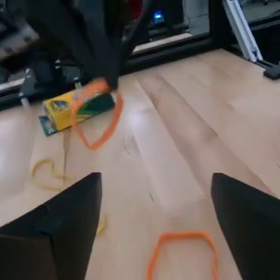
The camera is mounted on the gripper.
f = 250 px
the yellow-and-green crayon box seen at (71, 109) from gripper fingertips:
29.1 cm
